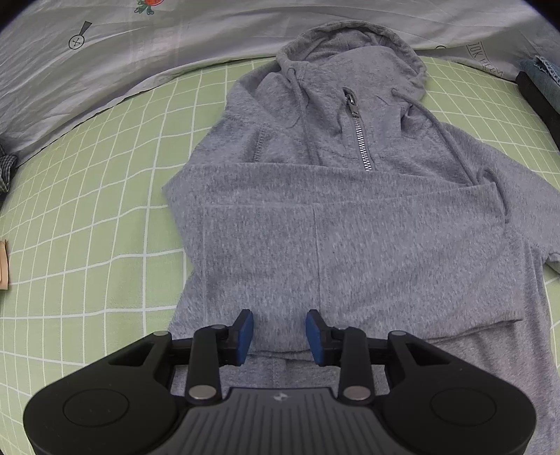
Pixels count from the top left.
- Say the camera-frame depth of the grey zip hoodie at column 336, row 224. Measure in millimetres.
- approx. 174 millimetres
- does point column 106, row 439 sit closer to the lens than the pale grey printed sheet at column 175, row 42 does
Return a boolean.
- true
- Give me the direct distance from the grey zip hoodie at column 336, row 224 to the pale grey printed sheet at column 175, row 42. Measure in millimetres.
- approx. 360 millimetres
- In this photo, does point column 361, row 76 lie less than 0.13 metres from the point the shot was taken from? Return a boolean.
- false
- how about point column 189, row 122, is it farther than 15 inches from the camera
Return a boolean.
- false
